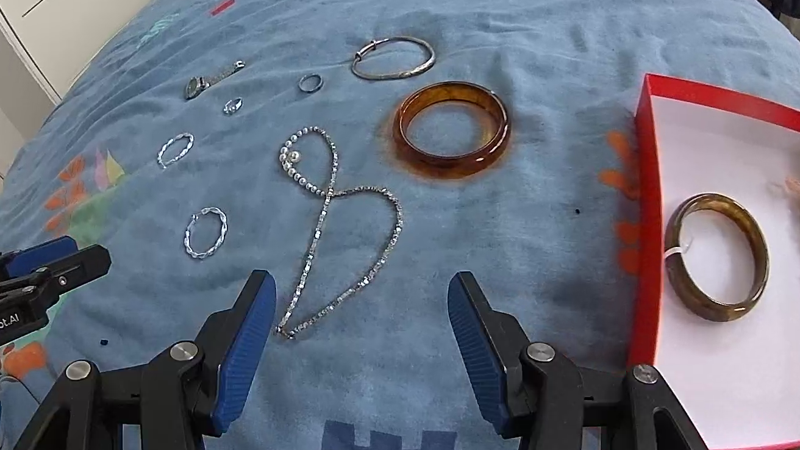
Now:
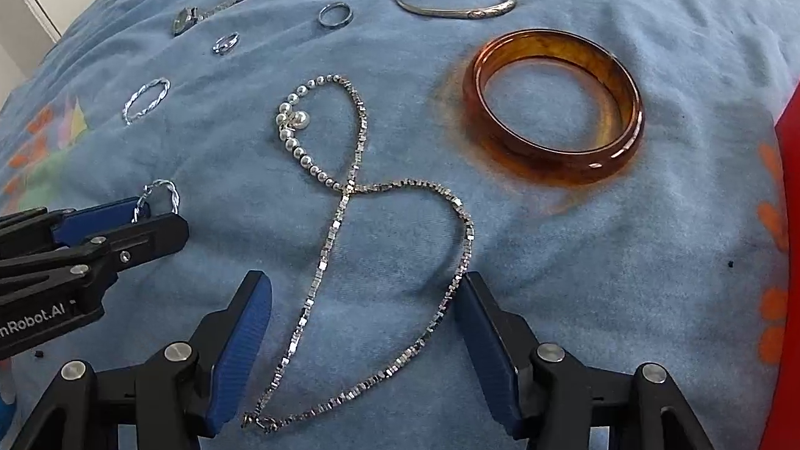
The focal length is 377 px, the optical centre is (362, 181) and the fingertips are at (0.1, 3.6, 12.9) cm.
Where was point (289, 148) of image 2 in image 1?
[290, 174]
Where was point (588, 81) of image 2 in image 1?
[478, 111]
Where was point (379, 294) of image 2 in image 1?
[348, 250]
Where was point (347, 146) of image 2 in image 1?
[326, 169]
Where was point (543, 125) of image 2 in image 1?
[445, 144]
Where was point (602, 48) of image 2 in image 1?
[485, 89]
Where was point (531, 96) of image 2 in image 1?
[438, 126]
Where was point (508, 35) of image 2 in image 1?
[422, 89]
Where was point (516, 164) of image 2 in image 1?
[426, 168]
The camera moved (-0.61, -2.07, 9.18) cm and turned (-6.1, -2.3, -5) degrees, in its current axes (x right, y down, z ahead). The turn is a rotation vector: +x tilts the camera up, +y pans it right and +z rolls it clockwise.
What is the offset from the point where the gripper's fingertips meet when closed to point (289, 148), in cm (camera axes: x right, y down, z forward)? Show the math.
Match in image 1: (290, 174)
Lens distortion: too large to triangulate
Depth by eye ≈ 15.5 cm
Right of the camera = (x - centre x) * depth / focal length = (289 - 362) * 15.5 / 377 = -3.0 cm
Down from the camera = (y - centre y) * depth / focal length = (148 - 181) * 15.5 / 377 = -1.4 cm
From the fingertips = (right, down, depth) - fingertips = (-3.0, -1.4, 15.5) - (0.1, 3.6, 12.9) = (-3.1, -5.0, 2.6) cm
If I closed now, would that point be between the fingertips? no
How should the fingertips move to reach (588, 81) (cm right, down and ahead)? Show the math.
Match in image 1: (478, 111)
Lens distortion: too large to triangulate
Depth by eye ≈ 13.4 cm
Right of the camera ≈ 9.5 cm
Down from the camera ≈ -4.2 cm
From the fingertips = (right, down, depth) - fingertips = (9.5, -4.2, 13.4) - (0.1, 3.6, 12.9) = (9.4, -7.8, 0.5) cm
If I closed now, would that point be between the fingertips? no
